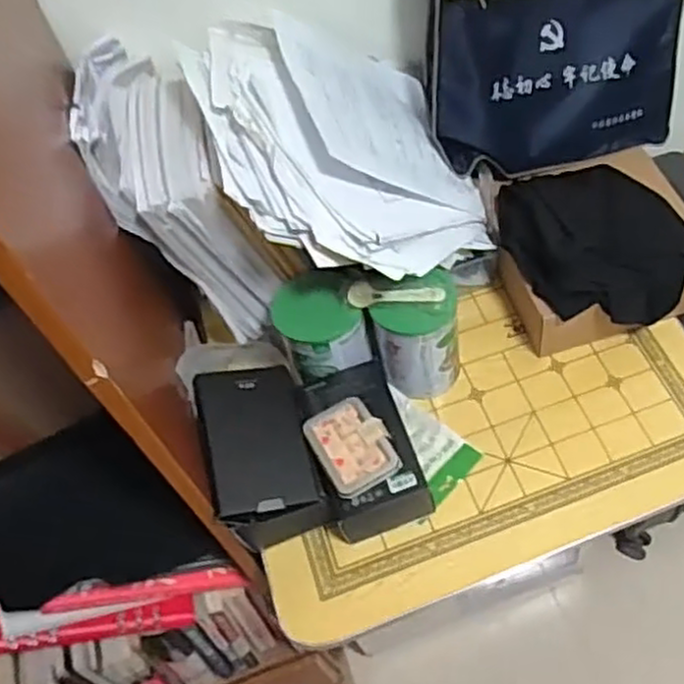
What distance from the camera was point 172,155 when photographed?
32.96 inches

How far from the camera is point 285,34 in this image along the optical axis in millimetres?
847

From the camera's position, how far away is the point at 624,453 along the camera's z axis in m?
0.814

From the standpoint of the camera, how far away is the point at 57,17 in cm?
85.9

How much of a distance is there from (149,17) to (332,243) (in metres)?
0.368

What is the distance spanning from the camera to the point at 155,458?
2.156 feet

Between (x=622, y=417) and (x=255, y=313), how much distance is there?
469 millimetres

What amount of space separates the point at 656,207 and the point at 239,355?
565mm

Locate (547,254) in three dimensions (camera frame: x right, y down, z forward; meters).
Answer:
(0.256, -0.109, 0.867)

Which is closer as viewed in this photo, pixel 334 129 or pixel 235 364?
pixel 334 129

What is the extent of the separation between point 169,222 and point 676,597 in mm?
1176

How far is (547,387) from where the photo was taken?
89.3 centimetres

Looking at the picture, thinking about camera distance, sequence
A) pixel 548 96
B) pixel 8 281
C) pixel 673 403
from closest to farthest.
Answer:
pixel 8 281, pixel 673 403, pixel 548 96

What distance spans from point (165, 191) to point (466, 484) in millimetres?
451

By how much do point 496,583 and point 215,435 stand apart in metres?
0.866

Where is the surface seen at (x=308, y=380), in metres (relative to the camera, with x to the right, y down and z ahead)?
(-0.033, 0.047, 0.878)

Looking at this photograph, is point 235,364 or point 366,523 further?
point 235,364

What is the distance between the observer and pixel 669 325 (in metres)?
0.909

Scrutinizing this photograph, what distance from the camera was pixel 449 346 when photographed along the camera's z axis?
0.869m

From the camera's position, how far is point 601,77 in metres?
0.946

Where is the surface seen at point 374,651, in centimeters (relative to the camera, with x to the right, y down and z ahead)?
(7.1, 61.8, 142.3)

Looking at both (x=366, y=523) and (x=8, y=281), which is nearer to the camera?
(x=8, y=281)

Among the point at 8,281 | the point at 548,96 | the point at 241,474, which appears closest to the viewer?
the point at 8,281
